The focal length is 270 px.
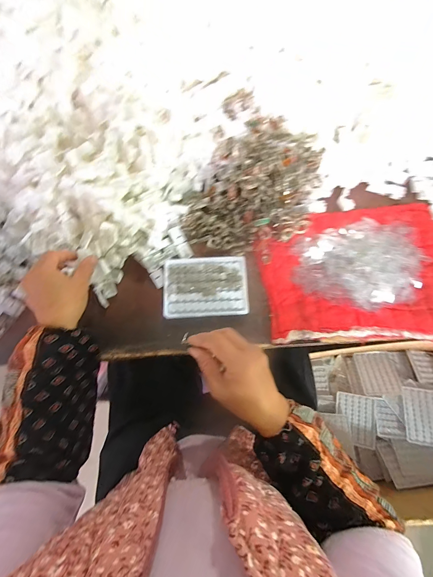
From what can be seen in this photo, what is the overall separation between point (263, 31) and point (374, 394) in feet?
2.652

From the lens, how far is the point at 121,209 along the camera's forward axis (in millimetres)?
411

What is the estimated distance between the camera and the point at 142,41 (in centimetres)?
37.9

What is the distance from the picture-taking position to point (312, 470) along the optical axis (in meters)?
0.293

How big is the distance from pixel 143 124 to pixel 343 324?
17.57 inches

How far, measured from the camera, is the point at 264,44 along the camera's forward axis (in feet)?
1.398

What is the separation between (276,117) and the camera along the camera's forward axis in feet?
1.453

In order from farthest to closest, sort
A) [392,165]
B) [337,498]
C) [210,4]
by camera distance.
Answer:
[392,165]
[210,4]
[337,498]

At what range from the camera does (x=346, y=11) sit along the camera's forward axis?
0.415m

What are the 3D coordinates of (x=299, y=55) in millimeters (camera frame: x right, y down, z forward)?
(133, -373, 428)

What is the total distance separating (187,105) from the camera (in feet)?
1.453

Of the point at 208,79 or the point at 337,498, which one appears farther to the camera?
the point at 208,79

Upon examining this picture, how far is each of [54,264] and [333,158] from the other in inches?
18.71

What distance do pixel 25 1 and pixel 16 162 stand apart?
19.8 centimetres

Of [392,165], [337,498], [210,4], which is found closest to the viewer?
[337,498]

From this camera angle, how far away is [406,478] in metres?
0.646

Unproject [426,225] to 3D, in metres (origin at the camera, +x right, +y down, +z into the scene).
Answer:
(0.351, -0.105, 0.447)

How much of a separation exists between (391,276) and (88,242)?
0.479 meters

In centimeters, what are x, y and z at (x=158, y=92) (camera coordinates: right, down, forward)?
(-9.1, -31.1, 42.3)

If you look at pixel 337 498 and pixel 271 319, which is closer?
pixel 337 498

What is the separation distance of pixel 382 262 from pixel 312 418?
0.871 ft

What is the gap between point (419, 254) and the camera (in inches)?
17.07
